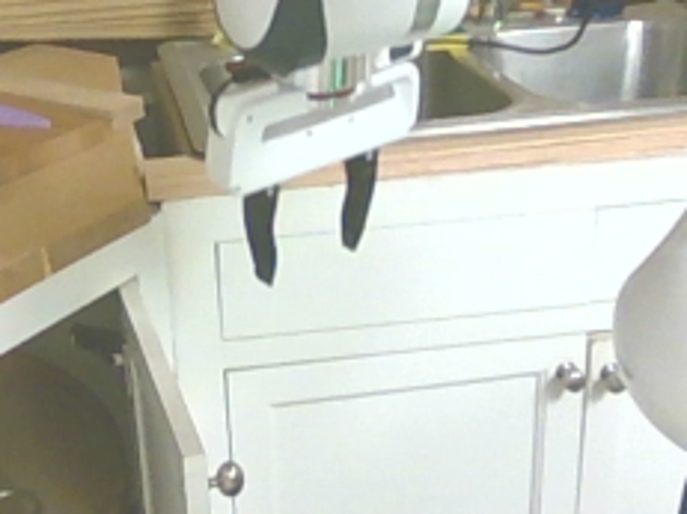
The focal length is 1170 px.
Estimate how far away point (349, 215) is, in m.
1.008
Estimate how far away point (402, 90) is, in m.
0.963
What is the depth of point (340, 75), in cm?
88.3
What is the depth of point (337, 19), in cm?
74.4
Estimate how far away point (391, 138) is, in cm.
97.8
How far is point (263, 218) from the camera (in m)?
0.942
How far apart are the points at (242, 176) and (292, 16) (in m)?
0.194
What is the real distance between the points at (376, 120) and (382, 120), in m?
0.007
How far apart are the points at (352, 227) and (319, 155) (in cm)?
10.0
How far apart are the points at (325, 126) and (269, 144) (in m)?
0.057
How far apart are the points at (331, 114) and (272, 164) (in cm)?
6.7
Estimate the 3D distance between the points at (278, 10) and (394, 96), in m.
0.264
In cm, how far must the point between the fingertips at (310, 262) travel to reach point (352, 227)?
4.7
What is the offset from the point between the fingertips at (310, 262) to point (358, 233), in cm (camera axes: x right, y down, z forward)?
4.2, -2.5, 0.5
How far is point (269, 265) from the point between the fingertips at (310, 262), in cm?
5.4
